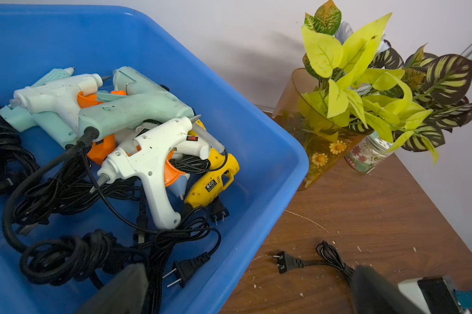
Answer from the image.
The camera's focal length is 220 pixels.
Prompt: If the picture were mirrored top-to-bottom, would the white glue gun at (144,166) then sit nearer the top edge than the plug at (288,262)?
Response: no

Prompt: To push the plug at (288,262) away from the white glue gun at (144,166), should I put my hand on the left or right side of the plug at (288,262), as seen from the camera?
Response: left

Prompt: If the white glue gun at (144,166) were slid left in the camera's view with the gripper held still, would the two get closer?
Response: no

